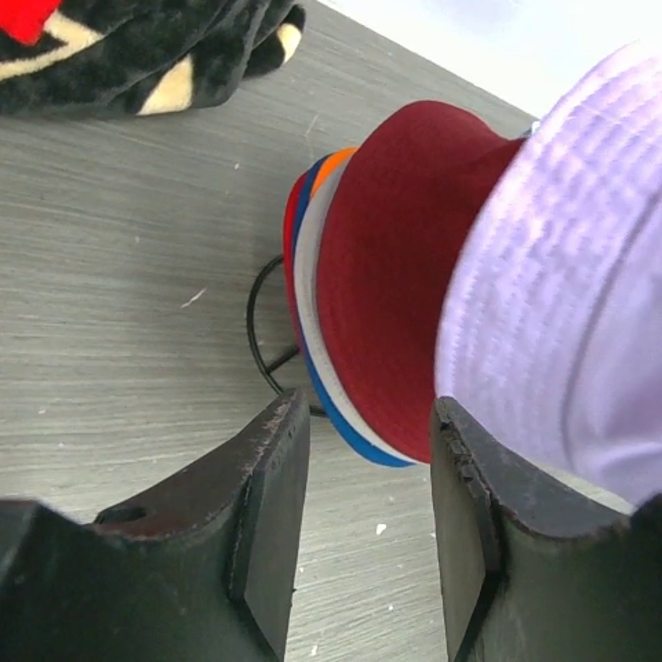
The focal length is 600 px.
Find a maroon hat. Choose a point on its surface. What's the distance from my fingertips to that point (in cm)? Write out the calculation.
Where the fingertips would meet: at (365, 406), depth ≈ 14.9 cm
Maroon hat: at (425, 168), depth ≈ 33.4 cm
Forward = object depth − fingertip depth = 33.4 − 14.9 = 18.5 cm
Right of the fingertips ≈ 3.1 cm
Down from the fingertips ≈ -11.1 cm
Straight-line distance = √(forward² + right² + down²) = √(18.5² + 3.1² + (-11.1)²) = 21.8 cm
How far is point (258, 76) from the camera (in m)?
0.516
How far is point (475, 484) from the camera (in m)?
0.086
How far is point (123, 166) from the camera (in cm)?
41.7
